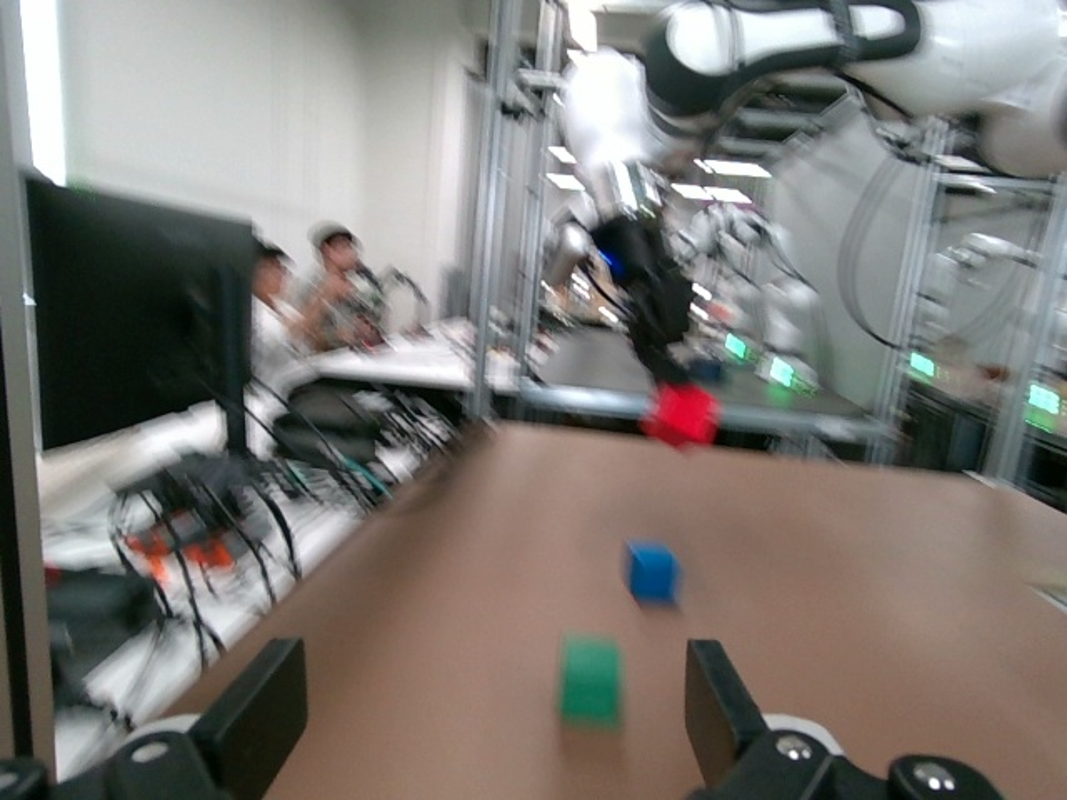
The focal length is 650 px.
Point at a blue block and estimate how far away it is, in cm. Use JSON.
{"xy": [651, 572], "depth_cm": 75.3}
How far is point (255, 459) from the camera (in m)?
1.041
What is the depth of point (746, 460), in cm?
141.6
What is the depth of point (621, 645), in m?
0.654
